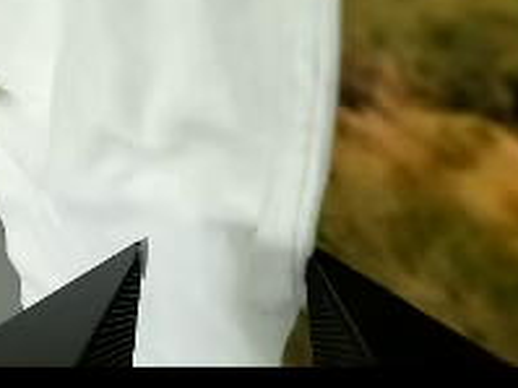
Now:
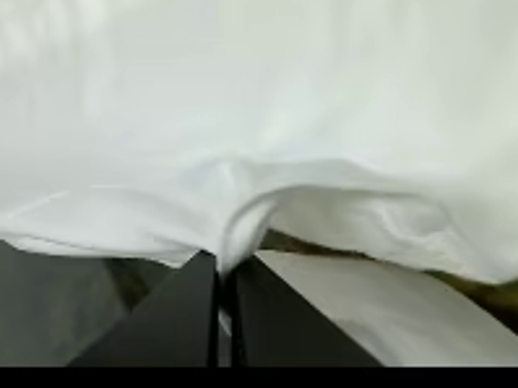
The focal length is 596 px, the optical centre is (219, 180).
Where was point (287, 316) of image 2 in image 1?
on the gripper
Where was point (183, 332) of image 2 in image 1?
on the gripper
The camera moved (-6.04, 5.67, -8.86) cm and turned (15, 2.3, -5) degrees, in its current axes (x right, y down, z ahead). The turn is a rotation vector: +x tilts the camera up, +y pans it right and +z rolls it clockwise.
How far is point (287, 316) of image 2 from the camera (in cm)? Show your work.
Same point in image 1: it moves with the camera, so can't triangulate
Depth ≈ 14.3 cm
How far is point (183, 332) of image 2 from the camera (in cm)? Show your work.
Same point in image 1: it moves with the camera, so can't triangulate
Depth ≈ 13.5 cm
